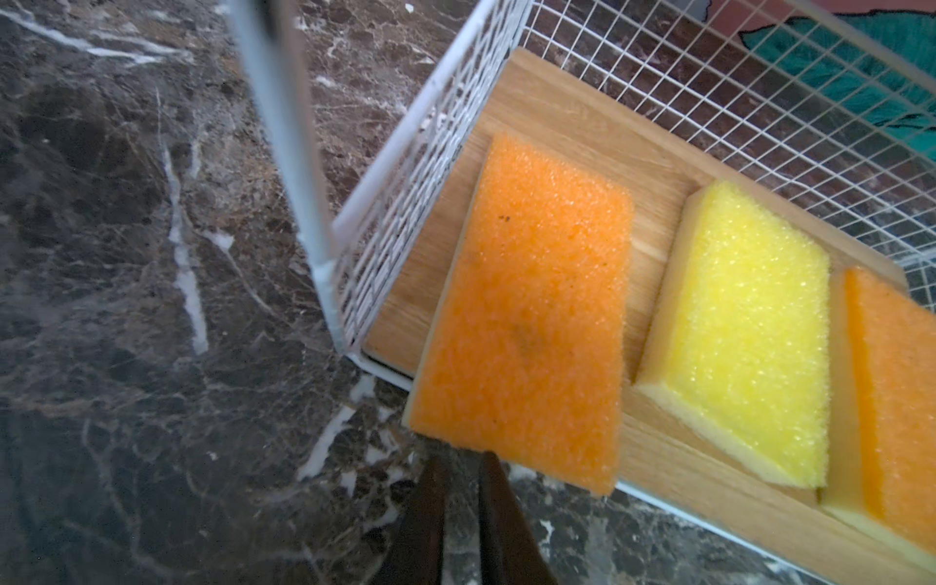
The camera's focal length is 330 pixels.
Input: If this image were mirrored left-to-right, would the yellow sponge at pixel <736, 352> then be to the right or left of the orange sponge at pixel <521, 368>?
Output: Left.
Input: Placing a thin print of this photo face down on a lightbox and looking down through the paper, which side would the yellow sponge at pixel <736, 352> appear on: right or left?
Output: Left.
